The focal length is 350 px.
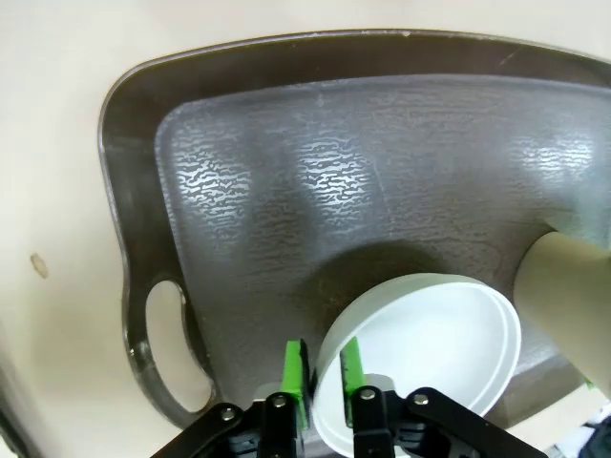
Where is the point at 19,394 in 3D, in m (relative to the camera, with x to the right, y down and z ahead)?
(-0.188, 0.106, 0.159)

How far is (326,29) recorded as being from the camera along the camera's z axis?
0.487 ft

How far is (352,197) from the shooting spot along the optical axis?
178 millimetres

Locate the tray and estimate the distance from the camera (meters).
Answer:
(286, 209), 0.171 meters

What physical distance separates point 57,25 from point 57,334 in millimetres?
165

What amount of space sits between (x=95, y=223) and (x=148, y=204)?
0.030m

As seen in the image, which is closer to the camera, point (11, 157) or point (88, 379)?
point (11, 157)

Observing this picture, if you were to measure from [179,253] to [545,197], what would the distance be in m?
0.232

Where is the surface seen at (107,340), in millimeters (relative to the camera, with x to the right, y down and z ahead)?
(-107, 58, 167)

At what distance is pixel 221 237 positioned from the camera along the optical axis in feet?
0.550

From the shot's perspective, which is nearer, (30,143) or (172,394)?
(30,143)

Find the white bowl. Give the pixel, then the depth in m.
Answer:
(430, 339), 0.172 m

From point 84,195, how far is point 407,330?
0.576ft

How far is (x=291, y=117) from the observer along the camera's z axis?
0.159 metres

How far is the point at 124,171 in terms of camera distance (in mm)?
143

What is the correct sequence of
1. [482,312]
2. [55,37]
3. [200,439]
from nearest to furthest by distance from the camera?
[200,439] → [55,37] → [482,312]

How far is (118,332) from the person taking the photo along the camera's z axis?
0.167 metres

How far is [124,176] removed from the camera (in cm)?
14.3

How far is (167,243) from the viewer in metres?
0.160
